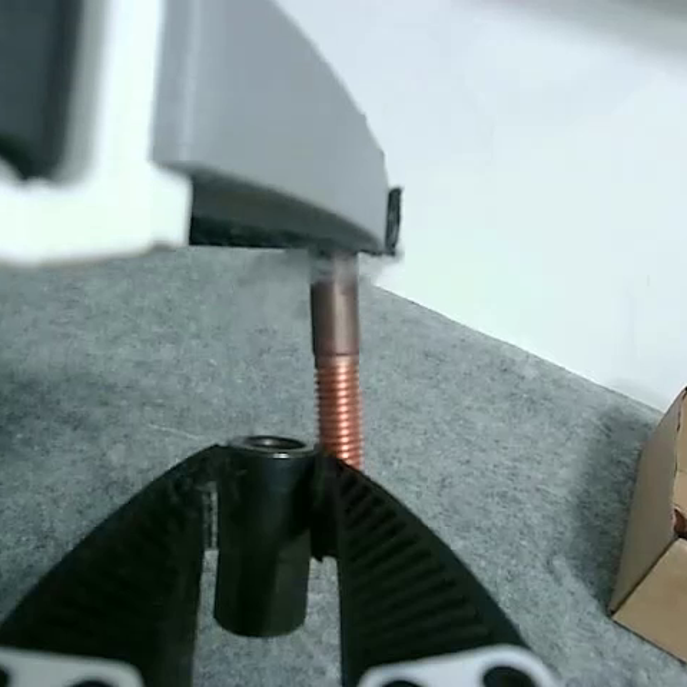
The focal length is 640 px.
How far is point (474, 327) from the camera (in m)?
0.476
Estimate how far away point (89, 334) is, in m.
0.358
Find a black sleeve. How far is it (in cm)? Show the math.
Location: (262, 560)
Opposite edges: (216, 536), (312, 536)
Apparent size = 312 - 216 = 96 px
Physical size ≈ 1.7 cm
Depth = focal length · physical size / apparent size = 640 · 1.7 / 96 = 11.3 cm
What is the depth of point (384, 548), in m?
0.097
